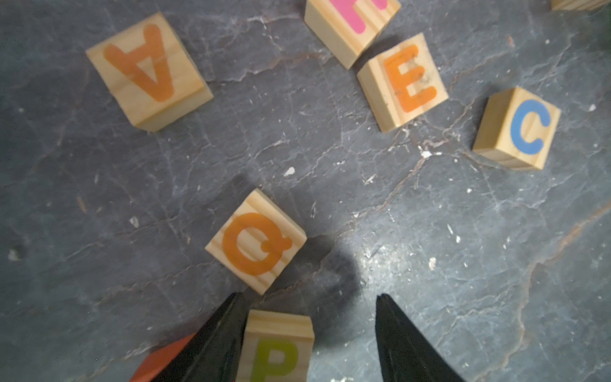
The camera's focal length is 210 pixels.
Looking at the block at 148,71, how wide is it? I'd put it at 1.2 inches.
